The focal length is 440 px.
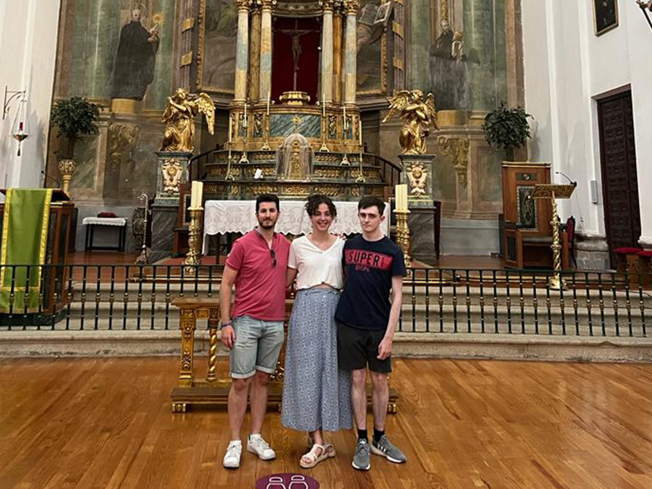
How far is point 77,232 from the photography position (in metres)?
10.5

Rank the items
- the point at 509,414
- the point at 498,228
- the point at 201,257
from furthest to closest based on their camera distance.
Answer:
the point at 498,228, the point at 201,257, the point at 509,414

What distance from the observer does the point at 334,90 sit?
11160 millimetres

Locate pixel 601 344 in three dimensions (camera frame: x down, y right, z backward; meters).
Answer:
(1.08, 2.95, -4.77)

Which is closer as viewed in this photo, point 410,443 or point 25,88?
point 410,443

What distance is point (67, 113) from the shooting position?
10035 millimetres

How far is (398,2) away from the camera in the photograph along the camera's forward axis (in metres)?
12.3

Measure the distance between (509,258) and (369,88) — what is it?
6.67m

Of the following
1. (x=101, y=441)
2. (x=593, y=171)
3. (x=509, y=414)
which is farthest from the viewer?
(x=593, y=171)

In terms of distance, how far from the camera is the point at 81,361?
14.2ft

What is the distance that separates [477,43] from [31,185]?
11.5 meters

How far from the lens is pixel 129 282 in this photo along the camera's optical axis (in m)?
5.80

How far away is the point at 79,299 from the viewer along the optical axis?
5.49m

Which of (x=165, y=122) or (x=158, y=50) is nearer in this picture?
(x=165, y=122)

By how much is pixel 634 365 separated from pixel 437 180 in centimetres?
757

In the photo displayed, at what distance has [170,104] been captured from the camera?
8.22m

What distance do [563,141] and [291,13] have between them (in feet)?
26.7

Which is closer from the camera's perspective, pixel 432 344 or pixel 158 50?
pixel 432 344

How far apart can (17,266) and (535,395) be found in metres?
5.16

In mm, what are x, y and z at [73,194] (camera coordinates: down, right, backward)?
(-1226, -6232, -10577)

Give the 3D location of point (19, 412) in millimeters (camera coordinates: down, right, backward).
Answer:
(1204, -2190, -3051)

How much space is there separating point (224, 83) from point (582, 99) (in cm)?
895

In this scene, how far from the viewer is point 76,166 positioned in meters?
10.6
